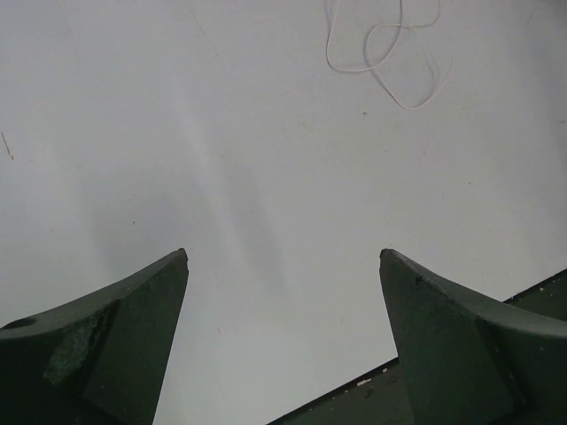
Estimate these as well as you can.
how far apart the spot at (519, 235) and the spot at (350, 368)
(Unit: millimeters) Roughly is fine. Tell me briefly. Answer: 249 mm
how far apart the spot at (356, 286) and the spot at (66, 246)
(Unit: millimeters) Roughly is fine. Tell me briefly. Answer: 268 mm
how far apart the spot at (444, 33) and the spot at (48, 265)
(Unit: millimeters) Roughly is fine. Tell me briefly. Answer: 481 mm
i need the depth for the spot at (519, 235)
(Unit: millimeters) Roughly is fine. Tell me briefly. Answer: It's 395 mm away.
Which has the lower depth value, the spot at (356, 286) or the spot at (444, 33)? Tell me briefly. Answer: Pretty sure it's the spot at (356, 286).
